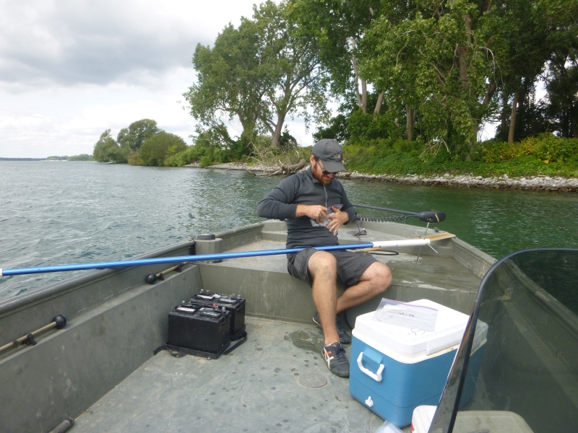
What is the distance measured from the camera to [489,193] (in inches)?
749

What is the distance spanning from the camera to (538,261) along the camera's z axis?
3.70 feet

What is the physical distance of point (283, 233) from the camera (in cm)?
461

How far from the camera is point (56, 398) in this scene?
6.34 feet

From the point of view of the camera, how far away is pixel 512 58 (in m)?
23.1

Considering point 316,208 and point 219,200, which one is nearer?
point 316,208

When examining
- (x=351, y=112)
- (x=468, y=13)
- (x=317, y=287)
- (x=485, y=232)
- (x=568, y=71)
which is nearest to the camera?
(x=317, y=287)

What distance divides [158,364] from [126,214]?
546 inches

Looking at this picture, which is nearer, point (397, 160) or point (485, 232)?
point (485, 232)

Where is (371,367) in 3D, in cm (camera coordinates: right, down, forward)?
(41, 75, 208)

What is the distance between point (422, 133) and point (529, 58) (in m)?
6.86

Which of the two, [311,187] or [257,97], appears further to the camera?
[257,97]

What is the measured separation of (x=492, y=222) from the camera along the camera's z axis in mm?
12695

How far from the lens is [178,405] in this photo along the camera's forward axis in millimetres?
2156

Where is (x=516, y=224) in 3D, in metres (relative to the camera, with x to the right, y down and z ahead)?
(6.67, 0.24, 12.34)

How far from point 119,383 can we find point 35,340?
0.60 metres

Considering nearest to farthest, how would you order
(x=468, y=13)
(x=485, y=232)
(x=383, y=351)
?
1. (x=383, y=351)
2. (x=485, y=232)
3. (x=468, y=13)

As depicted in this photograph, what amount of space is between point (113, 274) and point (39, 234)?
10667mm

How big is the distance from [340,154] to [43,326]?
6.80 ft

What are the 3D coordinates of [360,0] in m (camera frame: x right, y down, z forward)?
(3.99, -12.02, 23.33)

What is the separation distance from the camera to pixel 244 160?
1722 inches

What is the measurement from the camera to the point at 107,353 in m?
2.27

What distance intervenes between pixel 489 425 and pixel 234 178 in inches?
1163
